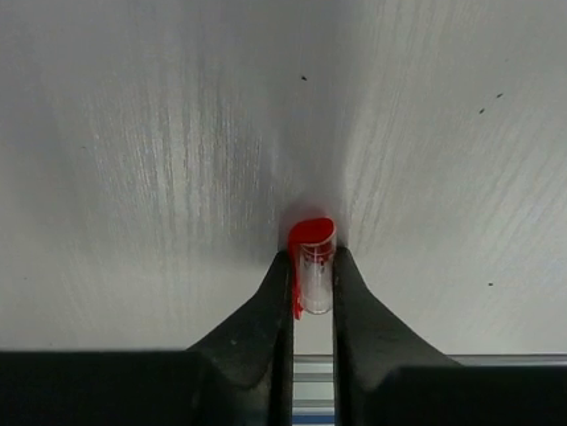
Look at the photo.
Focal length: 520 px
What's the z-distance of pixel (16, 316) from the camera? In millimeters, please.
177 millimeters

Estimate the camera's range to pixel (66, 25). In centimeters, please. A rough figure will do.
9 centimeters

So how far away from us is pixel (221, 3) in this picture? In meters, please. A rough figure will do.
0.09 meters

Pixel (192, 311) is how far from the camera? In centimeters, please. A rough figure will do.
18 centimeters

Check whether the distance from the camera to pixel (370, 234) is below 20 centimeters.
Yep

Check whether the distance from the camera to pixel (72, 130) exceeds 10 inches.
Nope

